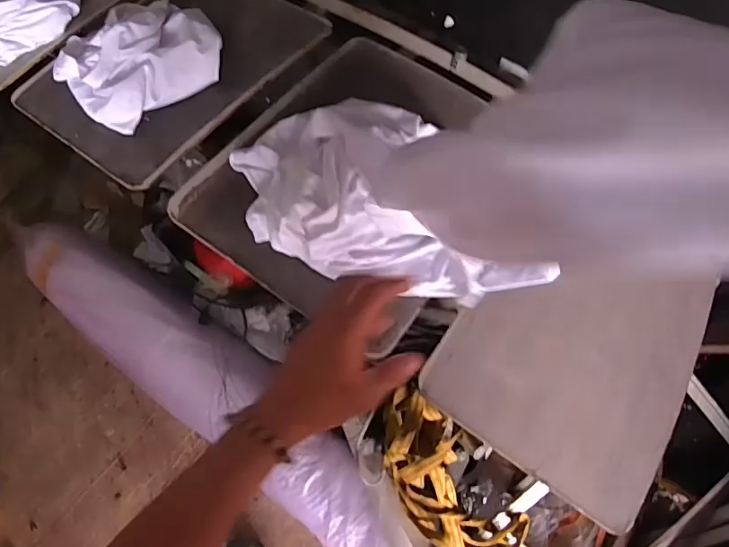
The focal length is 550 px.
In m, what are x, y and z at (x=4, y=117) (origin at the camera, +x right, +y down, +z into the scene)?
(-1.388, -0.645, 1.776)

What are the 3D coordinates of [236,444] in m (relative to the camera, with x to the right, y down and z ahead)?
(-0.092, 0.125, 0.382)

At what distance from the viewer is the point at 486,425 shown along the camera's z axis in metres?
0.731

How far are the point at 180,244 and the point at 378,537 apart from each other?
2.969 ft

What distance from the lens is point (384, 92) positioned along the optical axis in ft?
3.213

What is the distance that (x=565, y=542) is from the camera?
142.1cm

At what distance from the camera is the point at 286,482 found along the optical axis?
1264 mm

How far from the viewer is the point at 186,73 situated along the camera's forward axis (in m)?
0.884

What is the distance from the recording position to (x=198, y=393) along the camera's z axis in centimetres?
136.6

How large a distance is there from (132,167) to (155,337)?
0.648 meters

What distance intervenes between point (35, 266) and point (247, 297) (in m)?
0.654

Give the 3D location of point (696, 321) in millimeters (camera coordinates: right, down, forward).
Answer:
(602, 76, 858)

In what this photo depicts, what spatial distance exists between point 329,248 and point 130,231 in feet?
3.814

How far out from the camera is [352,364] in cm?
42.0

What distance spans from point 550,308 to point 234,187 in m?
0.525

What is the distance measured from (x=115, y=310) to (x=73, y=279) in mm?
156

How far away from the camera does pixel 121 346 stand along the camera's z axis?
1393mm

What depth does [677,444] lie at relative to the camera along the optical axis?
210.70 inches
